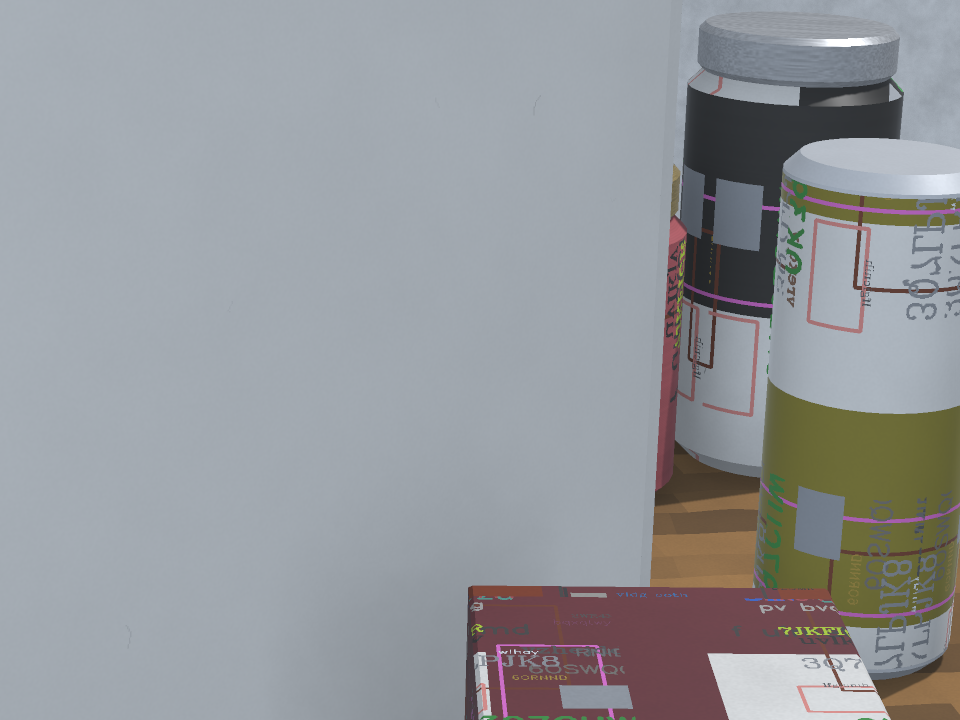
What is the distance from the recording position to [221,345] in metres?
0.379

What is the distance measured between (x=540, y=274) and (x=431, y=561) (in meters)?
0.063

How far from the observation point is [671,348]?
639mm

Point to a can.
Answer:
(867, 394)

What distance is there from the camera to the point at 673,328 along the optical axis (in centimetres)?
63.8

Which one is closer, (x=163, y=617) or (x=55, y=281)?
(x=55, y=281)

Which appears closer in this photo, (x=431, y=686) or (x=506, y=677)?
(x=506, y=677)

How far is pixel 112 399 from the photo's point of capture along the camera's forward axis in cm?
36.6

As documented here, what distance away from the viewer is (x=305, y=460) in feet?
1.307

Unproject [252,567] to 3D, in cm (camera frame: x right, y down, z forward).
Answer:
(-4.4, 4.0, 39.6)

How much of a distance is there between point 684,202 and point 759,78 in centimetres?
5.3

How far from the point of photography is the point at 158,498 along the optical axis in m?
0.378

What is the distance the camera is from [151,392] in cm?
37.1

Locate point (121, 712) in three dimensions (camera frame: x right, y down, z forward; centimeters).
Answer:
(-6.7, 6.6, 38.5)

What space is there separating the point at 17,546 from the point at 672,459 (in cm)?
33.0

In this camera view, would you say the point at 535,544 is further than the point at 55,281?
Yes

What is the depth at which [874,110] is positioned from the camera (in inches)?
25.31
